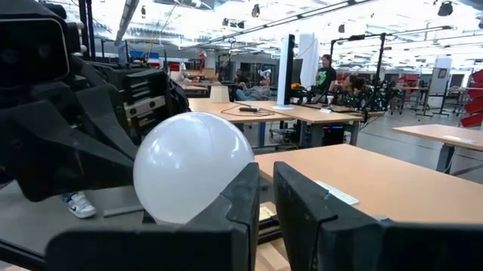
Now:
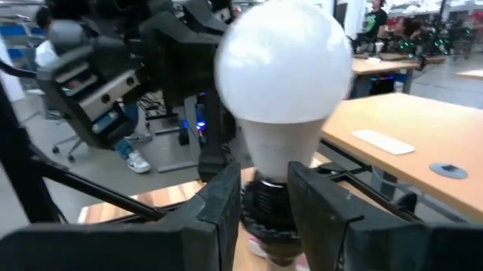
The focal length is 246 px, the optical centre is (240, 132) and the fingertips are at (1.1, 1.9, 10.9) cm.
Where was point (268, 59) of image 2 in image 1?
[179, 165]
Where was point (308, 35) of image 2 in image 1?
[213, 146]
